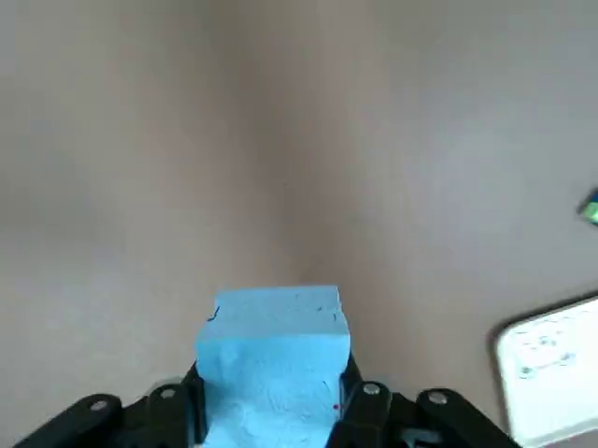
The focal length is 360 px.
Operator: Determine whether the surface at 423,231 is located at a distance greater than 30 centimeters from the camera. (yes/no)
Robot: Yes
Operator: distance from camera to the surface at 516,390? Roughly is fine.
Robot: 53 centimeters
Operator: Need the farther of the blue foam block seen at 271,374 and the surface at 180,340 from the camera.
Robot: The surface at 180,340
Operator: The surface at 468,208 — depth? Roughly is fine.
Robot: 46 centimeters
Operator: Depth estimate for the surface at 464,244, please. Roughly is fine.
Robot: 47 centimeters
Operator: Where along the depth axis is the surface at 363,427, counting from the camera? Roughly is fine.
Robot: 8 centimeters
